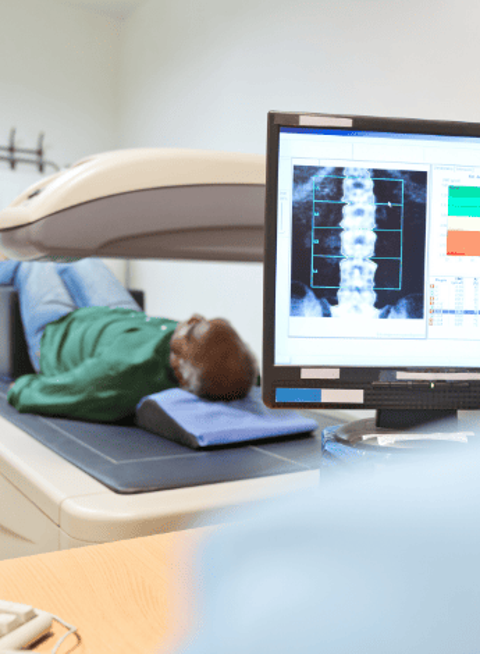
Depth-wise, of the monitor stand at pixel x=400, y=426 and the green shirt at pixel x=98, y=365, the nearer is the monitor stand.
Looking through the camera, the blue cushion at pixel x=216, y=419 is about 205 cm away.
